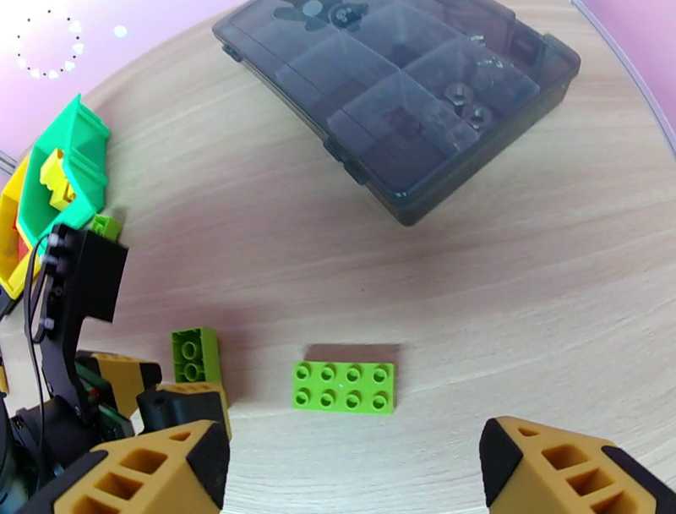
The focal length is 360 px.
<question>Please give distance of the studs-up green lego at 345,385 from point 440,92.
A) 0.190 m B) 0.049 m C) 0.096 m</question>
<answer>A)</answer>
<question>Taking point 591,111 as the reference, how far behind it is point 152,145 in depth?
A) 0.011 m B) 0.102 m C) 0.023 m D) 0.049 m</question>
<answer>B)</answer>
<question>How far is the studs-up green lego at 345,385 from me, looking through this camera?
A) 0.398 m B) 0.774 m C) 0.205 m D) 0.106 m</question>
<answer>C)</answer>
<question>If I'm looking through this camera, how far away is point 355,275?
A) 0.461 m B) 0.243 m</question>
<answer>B)</answer>
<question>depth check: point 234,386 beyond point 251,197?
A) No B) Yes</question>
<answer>A)</answer>
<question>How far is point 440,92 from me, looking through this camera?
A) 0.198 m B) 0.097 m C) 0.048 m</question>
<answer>A)</answer>
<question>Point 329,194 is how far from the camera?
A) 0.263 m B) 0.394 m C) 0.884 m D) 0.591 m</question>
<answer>A)</answer>
